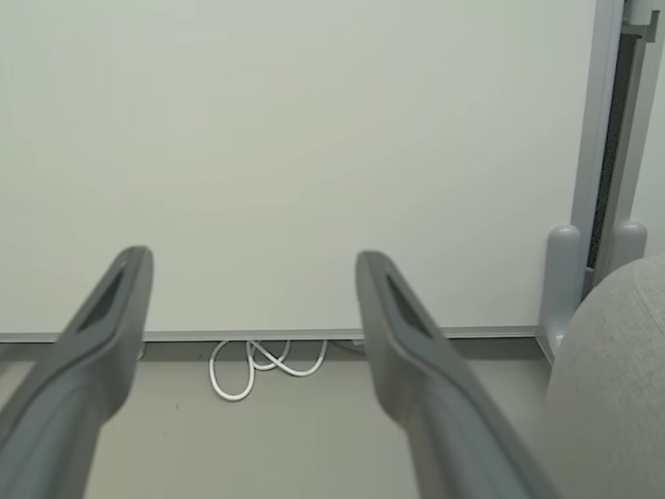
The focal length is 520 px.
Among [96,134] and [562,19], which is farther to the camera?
[96,134]

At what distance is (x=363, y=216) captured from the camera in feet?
2.42

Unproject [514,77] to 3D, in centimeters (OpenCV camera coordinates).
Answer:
(21.4, -20.5, 64.6)

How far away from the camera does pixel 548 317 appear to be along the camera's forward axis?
2.617 ft

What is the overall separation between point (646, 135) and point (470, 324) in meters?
0.34

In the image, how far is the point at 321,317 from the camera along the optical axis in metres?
0.82

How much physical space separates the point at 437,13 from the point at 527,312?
0.44 meters

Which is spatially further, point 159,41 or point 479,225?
point 479,225

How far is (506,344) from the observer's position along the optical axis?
90.2cm

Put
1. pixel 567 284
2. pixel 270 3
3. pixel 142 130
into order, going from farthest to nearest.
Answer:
pixel 567 284
pixel 142 130
pixel 270 3

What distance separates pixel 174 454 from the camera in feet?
2.38

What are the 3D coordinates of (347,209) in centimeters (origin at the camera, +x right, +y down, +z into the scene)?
(1.8, -5.5, 73.3)

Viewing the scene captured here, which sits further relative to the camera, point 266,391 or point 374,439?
point 266,391

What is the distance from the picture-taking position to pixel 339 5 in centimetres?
60.8

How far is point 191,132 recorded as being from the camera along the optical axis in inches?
26.98

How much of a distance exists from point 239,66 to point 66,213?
357 mm

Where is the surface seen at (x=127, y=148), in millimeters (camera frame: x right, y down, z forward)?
(-290, -143, 698)

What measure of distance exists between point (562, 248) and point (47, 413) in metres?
0.76

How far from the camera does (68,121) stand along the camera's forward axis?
68.0 centimetres

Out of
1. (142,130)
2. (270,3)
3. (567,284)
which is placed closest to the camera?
(270,3)

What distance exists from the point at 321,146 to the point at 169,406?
0.48 m

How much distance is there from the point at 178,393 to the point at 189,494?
198 mm

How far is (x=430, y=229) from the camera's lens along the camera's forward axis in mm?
744
